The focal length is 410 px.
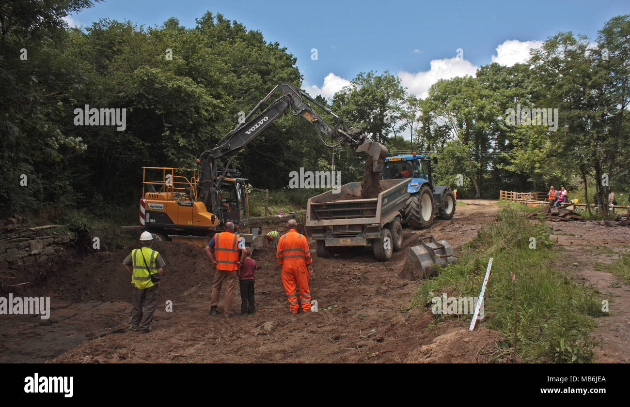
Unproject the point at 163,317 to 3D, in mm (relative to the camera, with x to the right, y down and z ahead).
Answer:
(-2654, 1989, 7188)

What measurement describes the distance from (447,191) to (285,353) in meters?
13.0

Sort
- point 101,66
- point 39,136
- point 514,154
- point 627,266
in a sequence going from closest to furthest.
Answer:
point 627,266 → point 39,136 → point 101,66 → point 514,154

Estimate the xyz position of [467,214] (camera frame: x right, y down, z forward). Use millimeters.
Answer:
(7095, 495, 19094)

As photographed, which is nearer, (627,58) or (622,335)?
(622,335)

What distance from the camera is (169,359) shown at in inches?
204

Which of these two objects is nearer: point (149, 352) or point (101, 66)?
point (149, 352)

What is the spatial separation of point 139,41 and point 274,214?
412 inches

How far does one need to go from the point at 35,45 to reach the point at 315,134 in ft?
68.7

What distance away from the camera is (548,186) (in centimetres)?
3925

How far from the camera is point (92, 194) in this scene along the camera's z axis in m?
15.4

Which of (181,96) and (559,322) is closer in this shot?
(559,322)

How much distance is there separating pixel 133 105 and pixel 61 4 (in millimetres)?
8393

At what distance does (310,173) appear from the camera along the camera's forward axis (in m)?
28.4

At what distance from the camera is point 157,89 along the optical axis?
15.1m

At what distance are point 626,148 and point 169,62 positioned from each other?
17331 millimetres

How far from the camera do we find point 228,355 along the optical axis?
5.24m

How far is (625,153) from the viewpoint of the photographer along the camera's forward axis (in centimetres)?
1341

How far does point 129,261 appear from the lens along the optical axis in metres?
6.39

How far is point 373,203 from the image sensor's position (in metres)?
10.6

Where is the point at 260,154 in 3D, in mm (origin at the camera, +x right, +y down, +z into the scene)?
(-3552, -3249, 27047)

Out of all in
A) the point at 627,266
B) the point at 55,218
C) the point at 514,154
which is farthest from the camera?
the point at 514,154
